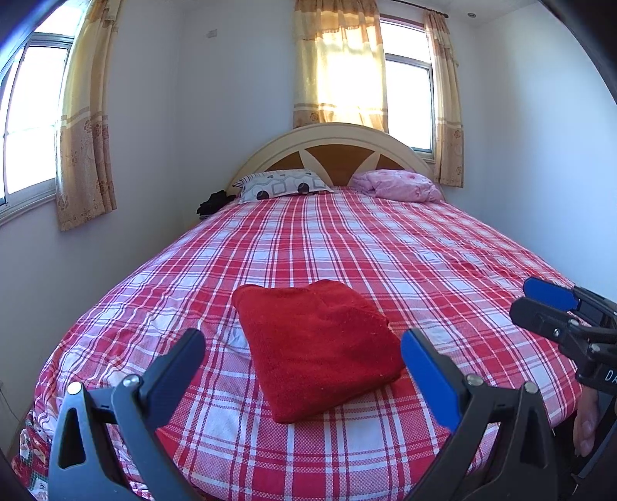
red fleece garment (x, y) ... [318, 343]
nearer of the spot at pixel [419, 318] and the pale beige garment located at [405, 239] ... not in the image
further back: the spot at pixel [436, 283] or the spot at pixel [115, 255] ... spot at pixel [115, 255]
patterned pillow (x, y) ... [284, 185]
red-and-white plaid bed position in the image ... [386, 251]
